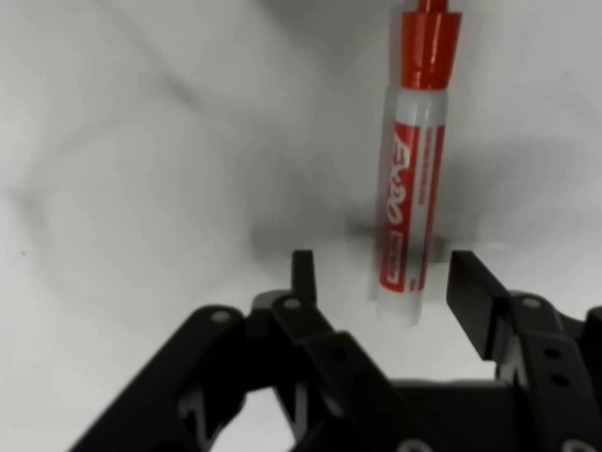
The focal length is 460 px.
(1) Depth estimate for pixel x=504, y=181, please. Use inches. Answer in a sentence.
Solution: In camera coordinates, pixel x=504, y=181 has a depth of 6.8in.
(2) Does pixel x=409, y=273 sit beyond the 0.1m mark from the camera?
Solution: Yes
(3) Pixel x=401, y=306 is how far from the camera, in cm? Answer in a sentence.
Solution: Relative to the camera, pixel x=401, y=306 sits at a depth of 17.8cm.
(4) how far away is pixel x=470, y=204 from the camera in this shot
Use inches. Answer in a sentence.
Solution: The camera sees pixel x=470, y=204 at a depth of 6.9in.
